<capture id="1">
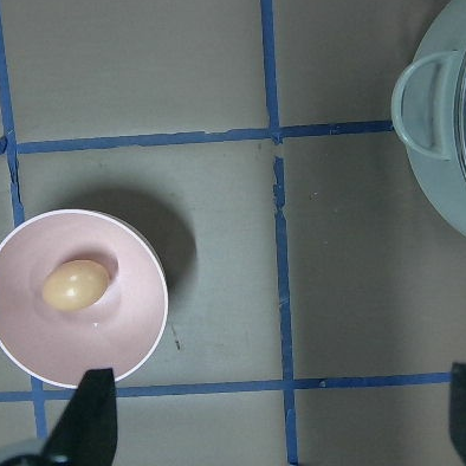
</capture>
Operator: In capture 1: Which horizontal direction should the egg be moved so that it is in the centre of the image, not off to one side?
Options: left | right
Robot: right
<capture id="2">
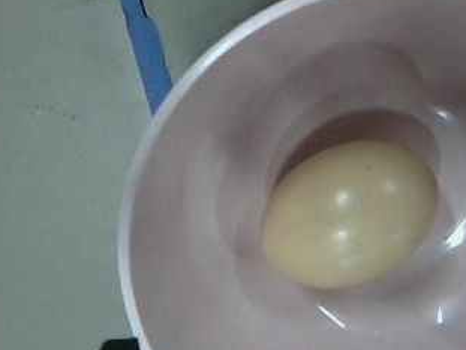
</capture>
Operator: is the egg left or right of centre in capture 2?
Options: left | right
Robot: right
